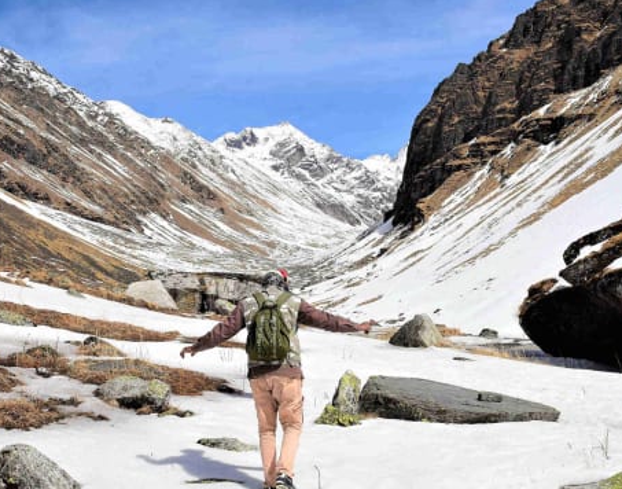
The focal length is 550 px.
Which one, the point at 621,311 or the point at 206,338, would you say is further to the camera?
the point at 621,311

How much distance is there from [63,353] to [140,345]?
8.88 ft

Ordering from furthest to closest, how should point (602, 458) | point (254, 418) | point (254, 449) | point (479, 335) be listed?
1. point (479, 335)
2. point (254, 418)
3. point (254, 449)
4. point (602, 458)

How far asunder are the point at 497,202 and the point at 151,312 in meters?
55.4

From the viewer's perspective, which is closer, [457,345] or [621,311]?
[621,311]

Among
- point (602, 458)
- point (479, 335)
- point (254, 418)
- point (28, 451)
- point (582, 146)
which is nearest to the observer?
point (28, 451)

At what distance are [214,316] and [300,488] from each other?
777 inches

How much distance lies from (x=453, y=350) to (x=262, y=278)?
1394 cm

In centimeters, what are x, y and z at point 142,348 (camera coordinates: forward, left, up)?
(1530, 468, -290)

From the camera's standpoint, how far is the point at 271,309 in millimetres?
6720

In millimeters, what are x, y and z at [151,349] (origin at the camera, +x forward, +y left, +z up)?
(15464, 4464, -2967)

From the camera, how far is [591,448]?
7372 millimetres

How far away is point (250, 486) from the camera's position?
671cm

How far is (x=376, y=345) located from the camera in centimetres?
2062

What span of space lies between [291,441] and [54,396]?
17.8 ft

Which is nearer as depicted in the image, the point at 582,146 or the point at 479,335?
the point at 479,335

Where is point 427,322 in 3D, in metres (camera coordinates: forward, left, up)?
(20.76, -4.45, -2.97)

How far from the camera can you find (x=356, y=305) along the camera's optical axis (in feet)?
176

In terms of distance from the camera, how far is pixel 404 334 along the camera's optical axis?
20455mm

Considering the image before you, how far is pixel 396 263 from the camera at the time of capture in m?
71.5

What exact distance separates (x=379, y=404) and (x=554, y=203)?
42286 millimetres

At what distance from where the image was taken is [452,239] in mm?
63669

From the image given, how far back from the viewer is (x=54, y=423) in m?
8.35
